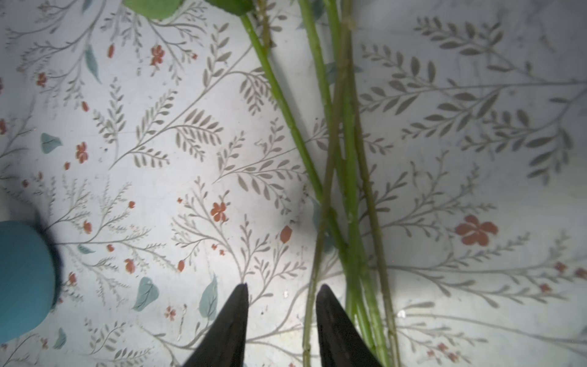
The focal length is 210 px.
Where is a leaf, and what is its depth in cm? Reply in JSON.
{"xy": [147, 293], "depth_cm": 16.1}
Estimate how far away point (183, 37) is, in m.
0.14
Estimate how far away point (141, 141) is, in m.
0.15
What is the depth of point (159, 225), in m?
0.15
